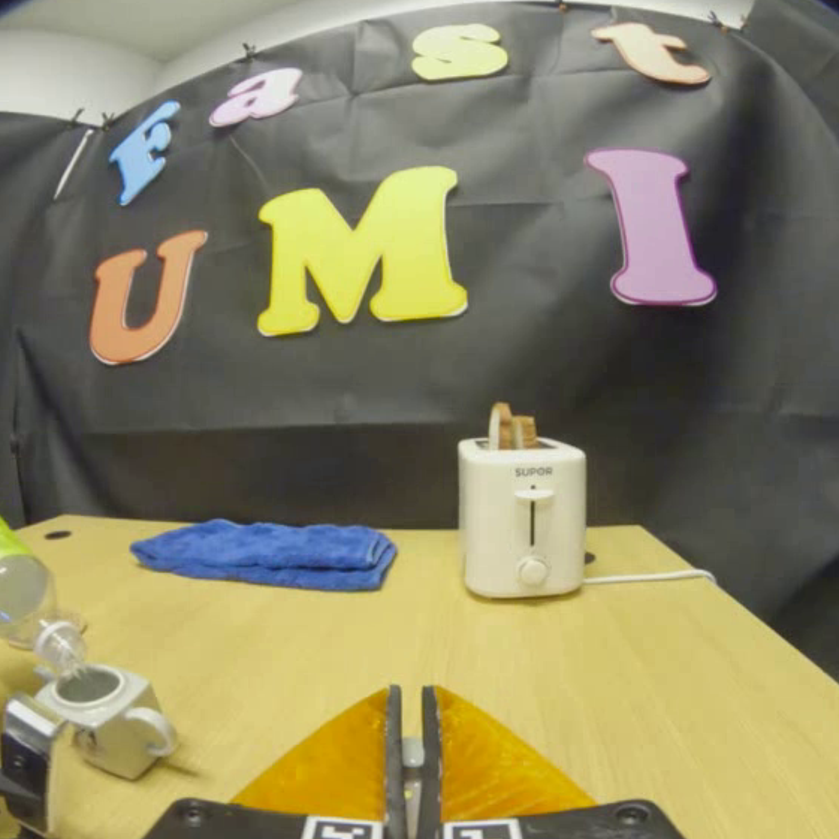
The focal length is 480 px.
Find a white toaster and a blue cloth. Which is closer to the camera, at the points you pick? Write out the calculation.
White toaster: pixel (518, 486), depth: about 45.4 cm
Blue cloth: pixel (305, 557), depth: about 56.1 cm
Compare the depths: 45.4 < 56.1
Closer to the camera: white toaster
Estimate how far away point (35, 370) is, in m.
0.86
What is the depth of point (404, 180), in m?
0.65
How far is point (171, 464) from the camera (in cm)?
82.3
